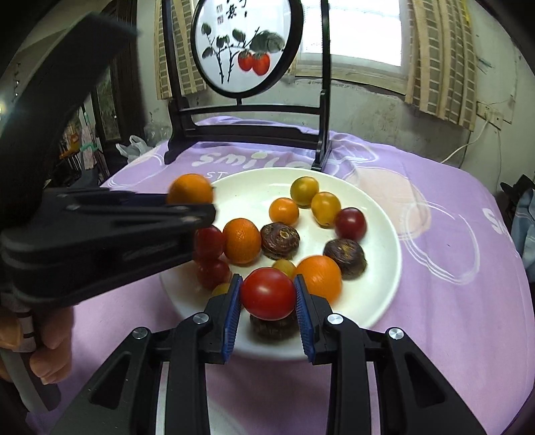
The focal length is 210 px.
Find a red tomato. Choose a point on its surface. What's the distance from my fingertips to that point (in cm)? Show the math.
Where the fingertips would meet: pixel (270, 285), depth: about 12.9 cm
Red tomato: pixel (268, 296), depth: about 10.3 cm
Forward = object depth - fingertip depth = 10.3 - 12.9 = -2.6 cm
Right of the fingertips: about -0.1 cm
Down from the fingertips: about -0.1 cm
Straight-line distance = sqrt(forward^2 + right^2 + down^2) = sqrt((-2.6)^2 + (-0.1)^2 + (-0.1)^2) = 2.6 cm
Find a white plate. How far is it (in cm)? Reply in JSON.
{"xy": [247, 194], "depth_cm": 29.2}
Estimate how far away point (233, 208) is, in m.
0.277
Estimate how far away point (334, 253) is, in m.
0.184
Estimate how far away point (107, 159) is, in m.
1.353
